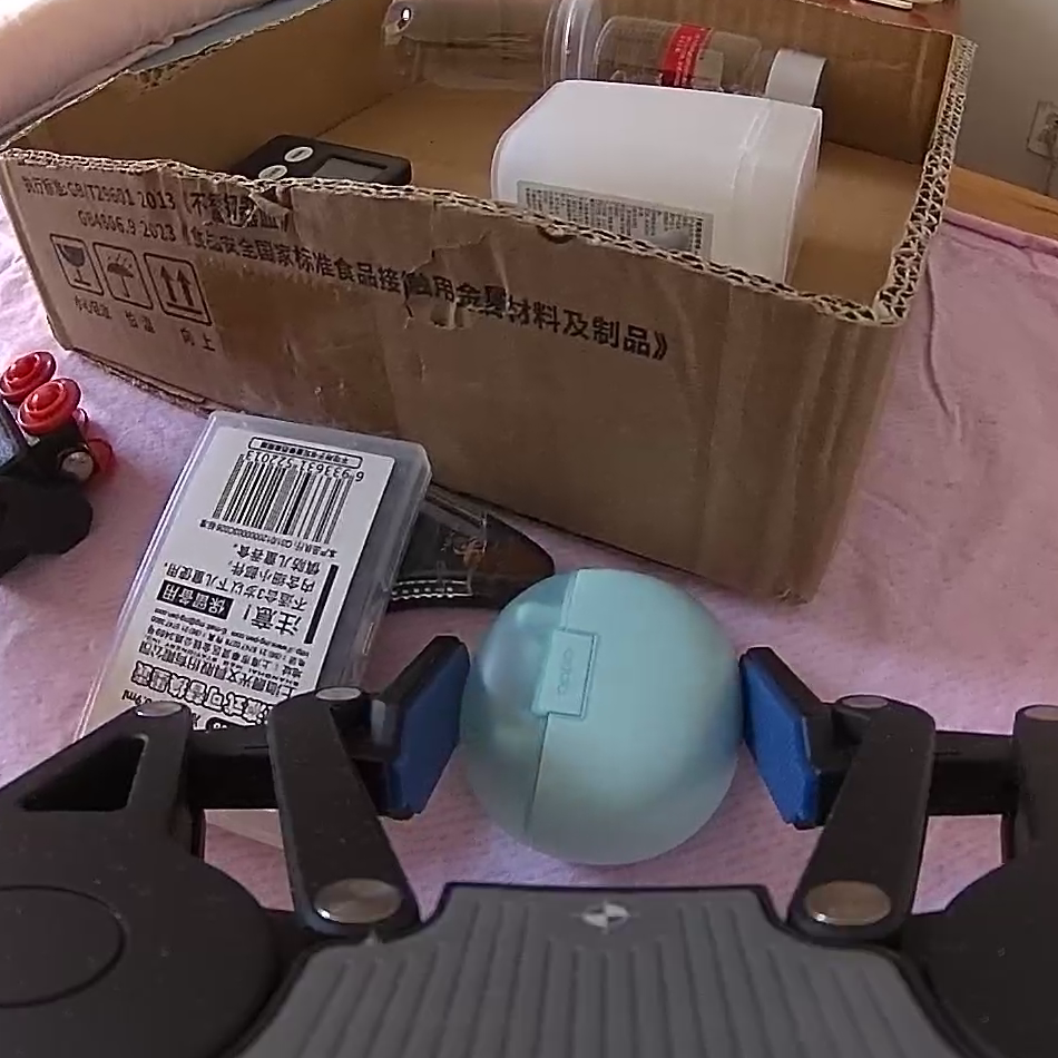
### Find the true width of the pale blue round case. No need to be exact.
About 4 centimeters, judging by the image.

### Which one is more in the foreground, the cardboard box or the white container at pixel (709, 175)?
The cardboard box, by the look of it.

